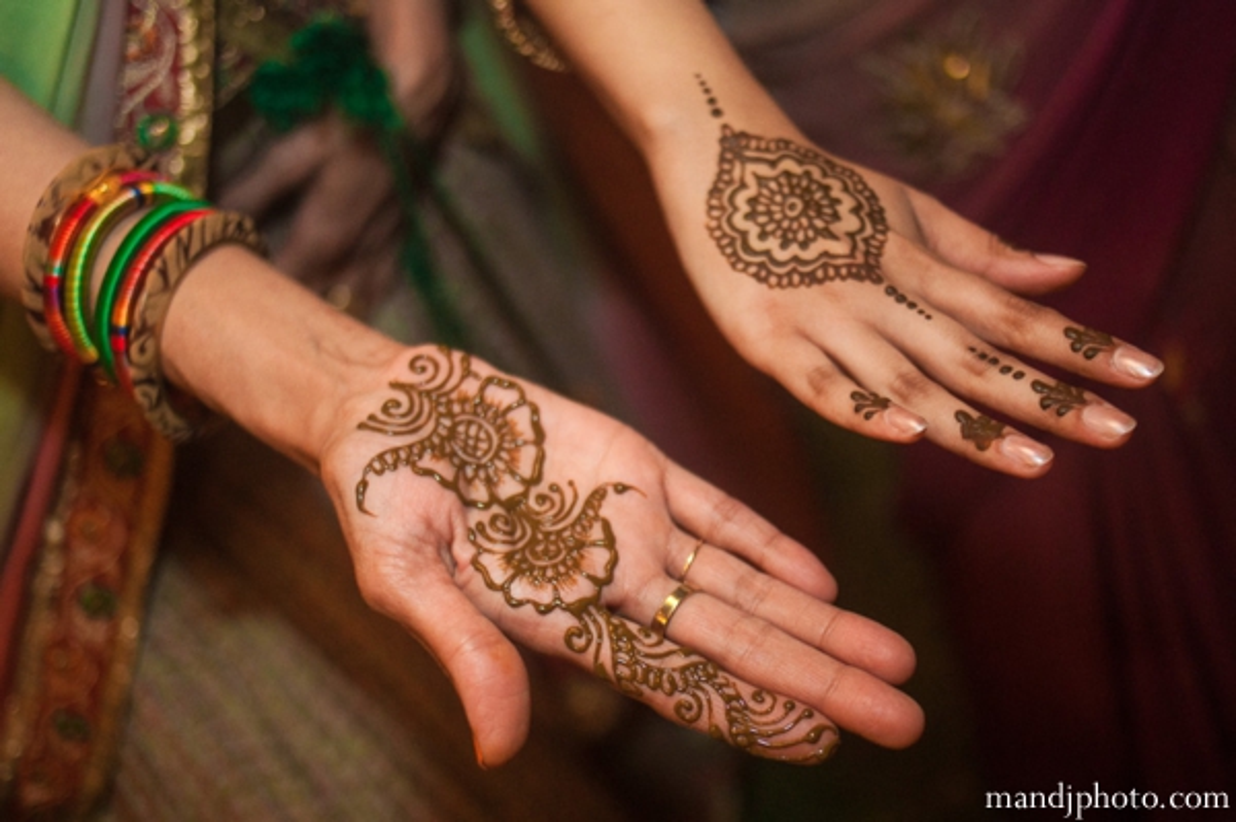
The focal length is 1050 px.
will need to grip the stack of bangles, how wide is it
=> Roughly 0.071 m.
What's the depth of the stack of bangles in this frame?
=> The camera is 0.318 m from the stack of bangles.
